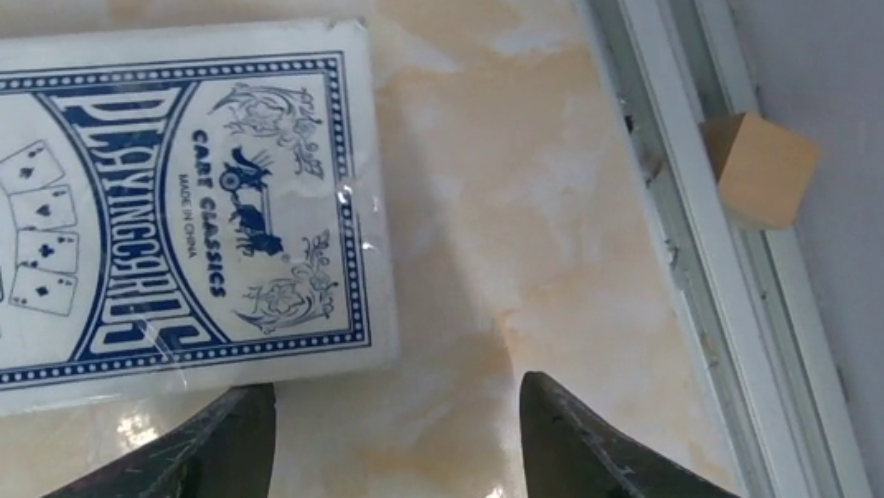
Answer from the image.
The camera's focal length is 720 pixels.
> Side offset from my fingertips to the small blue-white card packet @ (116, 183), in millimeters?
47 mm left, more or less.
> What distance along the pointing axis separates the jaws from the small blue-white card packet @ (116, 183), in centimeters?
Approximately 1.1 cm.
